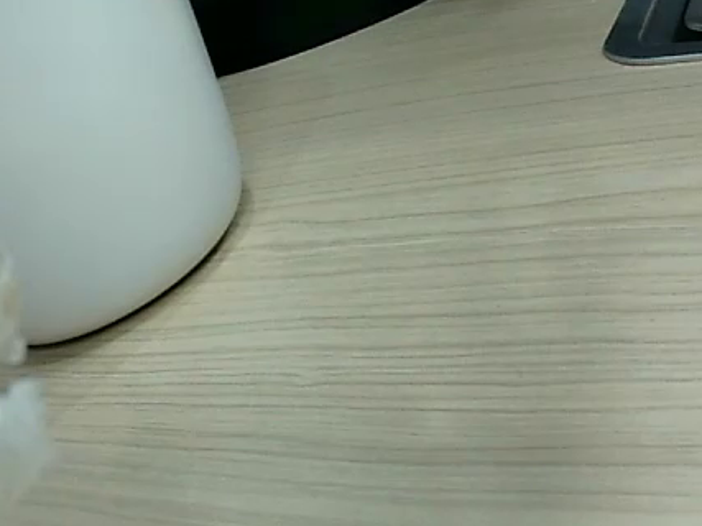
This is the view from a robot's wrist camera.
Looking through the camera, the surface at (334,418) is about one hundred fifty-four millimetres away.
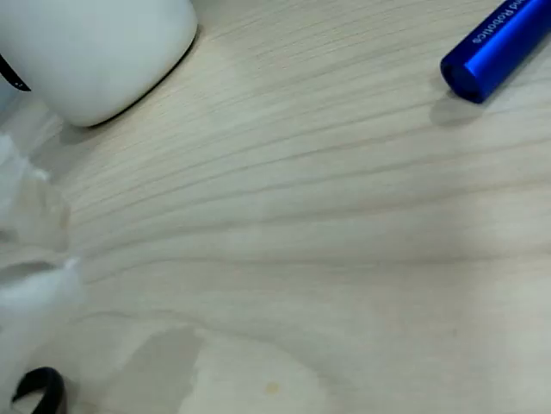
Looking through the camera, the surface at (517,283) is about sixty-seven millimetres away.
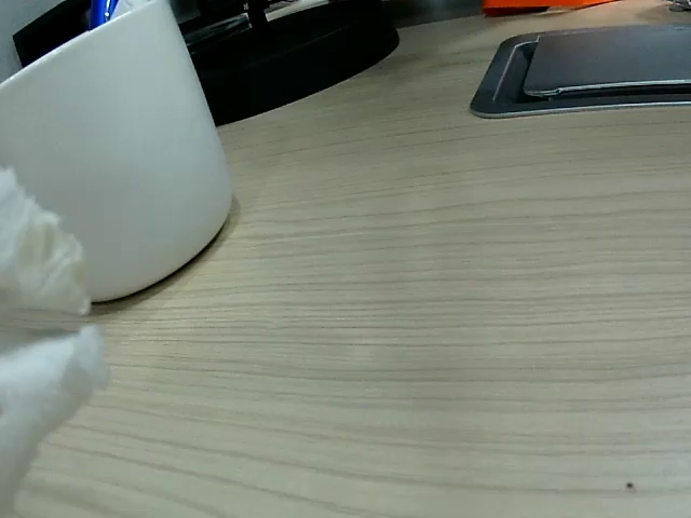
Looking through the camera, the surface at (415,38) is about three hundred seventy-six millimetres away.
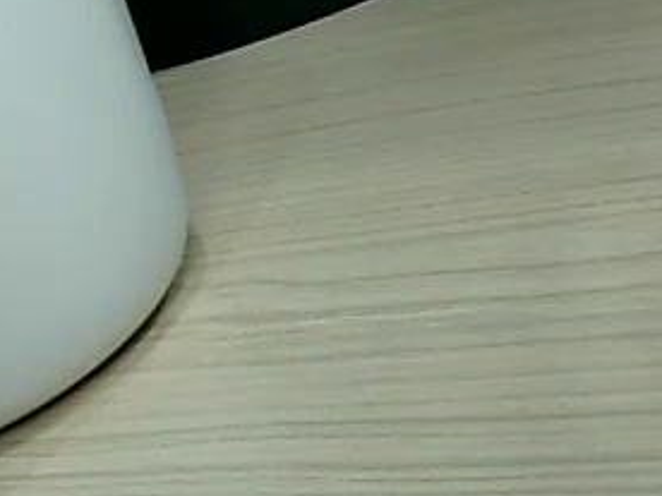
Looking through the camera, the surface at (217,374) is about two hundred millimetres away.
